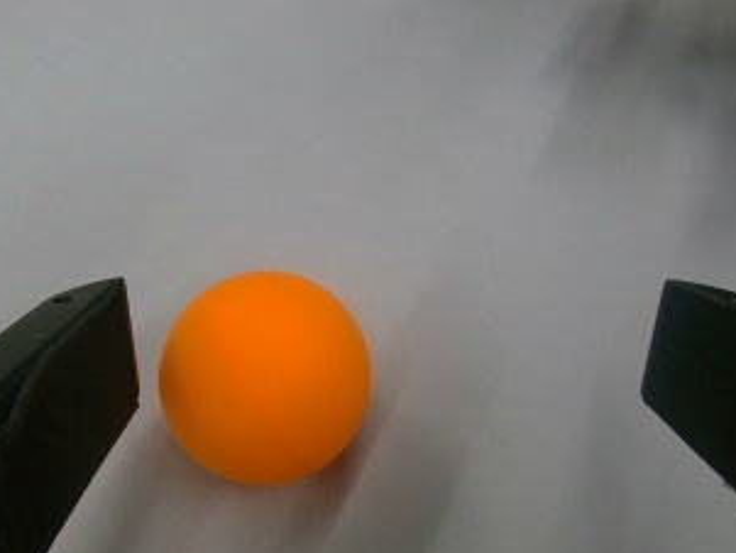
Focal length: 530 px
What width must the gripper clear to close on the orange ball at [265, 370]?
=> 3.8 cm.
